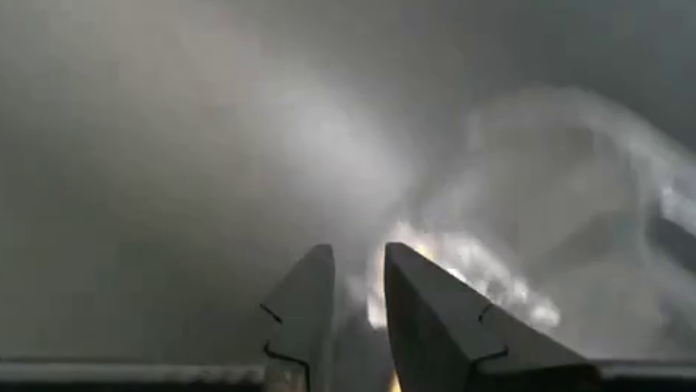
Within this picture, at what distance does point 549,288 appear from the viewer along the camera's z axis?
0.739 ft

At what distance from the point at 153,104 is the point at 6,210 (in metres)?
0.09

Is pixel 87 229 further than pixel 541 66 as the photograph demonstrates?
No

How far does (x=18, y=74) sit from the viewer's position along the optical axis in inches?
9.25

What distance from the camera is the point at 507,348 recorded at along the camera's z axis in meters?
0.06

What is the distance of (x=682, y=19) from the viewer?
0.26 metres

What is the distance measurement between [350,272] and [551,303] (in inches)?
3.61

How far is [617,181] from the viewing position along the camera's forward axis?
239mm

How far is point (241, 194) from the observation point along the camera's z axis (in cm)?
22.8

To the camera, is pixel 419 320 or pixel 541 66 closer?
pixel 419 320

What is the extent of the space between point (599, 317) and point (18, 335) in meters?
0.26

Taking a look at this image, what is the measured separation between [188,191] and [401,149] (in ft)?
0.35

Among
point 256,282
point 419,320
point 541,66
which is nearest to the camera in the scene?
point 419,320

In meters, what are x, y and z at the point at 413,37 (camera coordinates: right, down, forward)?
(0.034, -0.083, 0.251)

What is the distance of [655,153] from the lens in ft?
0.80

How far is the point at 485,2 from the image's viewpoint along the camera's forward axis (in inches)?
10.15

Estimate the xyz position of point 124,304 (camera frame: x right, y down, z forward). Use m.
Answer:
(-0.103, 0.050, 0.213)

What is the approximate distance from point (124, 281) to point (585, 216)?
219 mm

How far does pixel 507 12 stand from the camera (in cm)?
25.7

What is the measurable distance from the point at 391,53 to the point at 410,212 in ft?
0.28

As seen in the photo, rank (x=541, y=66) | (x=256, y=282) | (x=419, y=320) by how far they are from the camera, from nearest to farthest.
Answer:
(x=419, y=320) < (x=256, y=282) < (x=541, y=66)

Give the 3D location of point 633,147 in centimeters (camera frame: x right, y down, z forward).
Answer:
(14.0, -2.4, 24.3)
